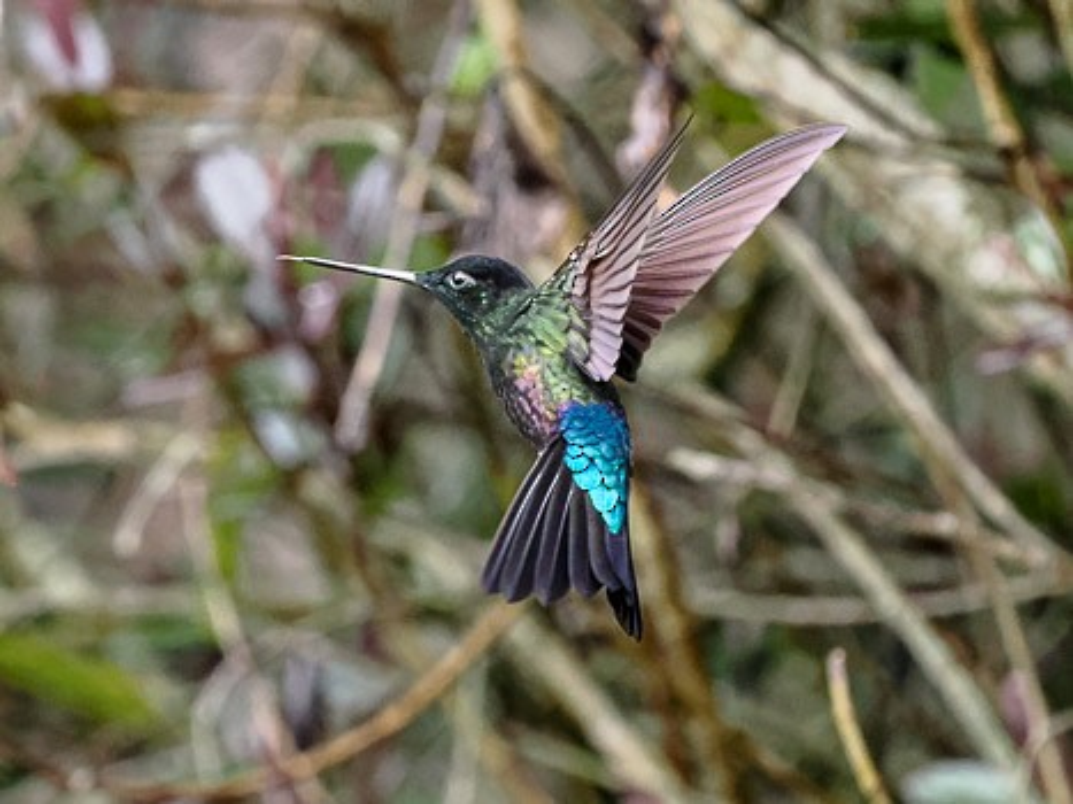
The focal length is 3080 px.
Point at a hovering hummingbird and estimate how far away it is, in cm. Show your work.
Location: (589, 350)
Edge pixels: (492, 589), (681, 129)
Size in the image = √((681 - 492)² + (589 - 129)²) = 497 px
True size ≈ 8.8 cm
Distance = focal length × true size / size in the image = 3080 × 8.8 / 497 = 54.5 cm
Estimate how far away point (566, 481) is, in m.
0.554
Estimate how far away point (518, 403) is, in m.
0.544
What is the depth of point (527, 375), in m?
0.551
